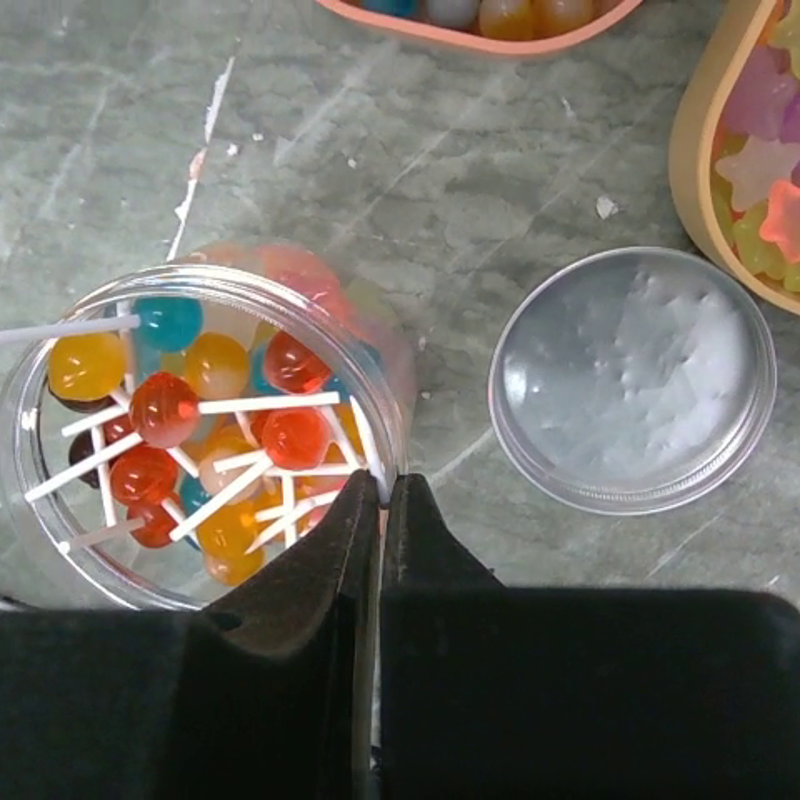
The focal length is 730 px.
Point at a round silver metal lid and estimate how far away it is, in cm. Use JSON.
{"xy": [634, 350], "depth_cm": 22.5}
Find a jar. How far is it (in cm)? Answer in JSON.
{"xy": [262, 287], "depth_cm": 14.0}
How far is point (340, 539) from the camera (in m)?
0.10
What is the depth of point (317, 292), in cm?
14.9
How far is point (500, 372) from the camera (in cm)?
23.1
